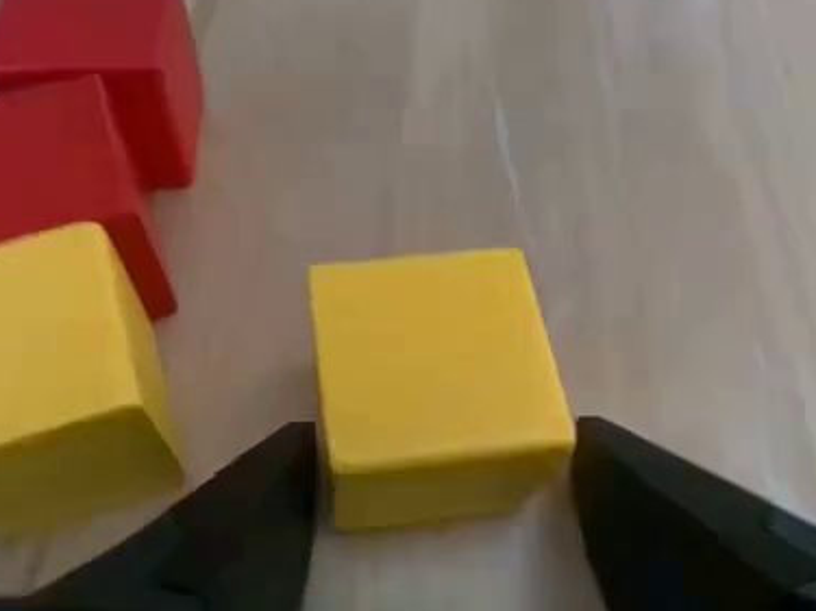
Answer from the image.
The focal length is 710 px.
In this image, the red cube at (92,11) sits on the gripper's left.
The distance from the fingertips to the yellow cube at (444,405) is 2.5cm.
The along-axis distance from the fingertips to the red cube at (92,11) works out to 3.6cm.
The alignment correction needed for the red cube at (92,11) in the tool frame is 5.9cm to the left and 6.4cm up.
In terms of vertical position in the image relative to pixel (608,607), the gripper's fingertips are further up.
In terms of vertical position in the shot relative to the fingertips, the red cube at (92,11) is further up.
